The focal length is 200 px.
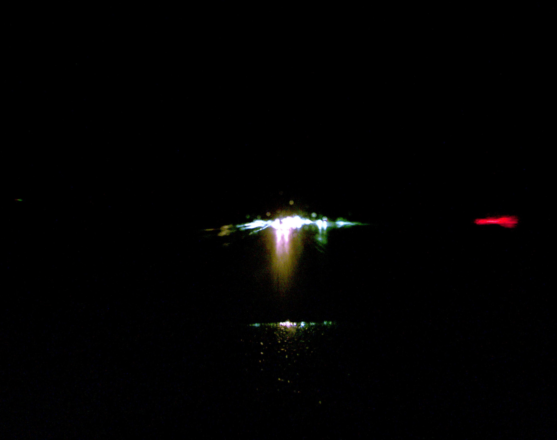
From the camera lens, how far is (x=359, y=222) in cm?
3643

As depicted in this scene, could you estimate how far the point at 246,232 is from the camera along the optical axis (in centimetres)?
2548

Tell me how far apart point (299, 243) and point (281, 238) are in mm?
3713

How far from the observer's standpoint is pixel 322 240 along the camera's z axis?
14747 mm

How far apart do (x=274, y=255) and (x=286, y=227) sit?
2697cm

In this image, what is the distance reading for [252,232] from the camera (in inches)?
1216

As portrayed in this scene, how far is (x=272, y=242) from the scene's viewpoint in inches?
576

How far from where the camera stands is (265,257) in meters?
8.82

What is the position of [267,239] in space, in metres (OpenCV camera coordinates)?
(-1.10, 1.53, 17.41)

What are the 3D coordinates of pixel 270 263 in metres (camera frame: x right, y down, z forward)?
(-0.35, 1.62, 7.70)

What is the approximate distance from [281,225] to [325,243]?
68.6 ft

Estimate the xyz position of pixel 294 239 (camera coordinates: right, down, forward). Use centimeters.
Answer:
(130, 146, 1690)

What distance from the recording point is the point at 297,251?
10.4m

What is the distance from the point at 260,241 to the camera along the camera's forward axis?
51.5ft

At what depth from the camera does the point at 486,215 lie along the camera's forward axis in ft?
84.0
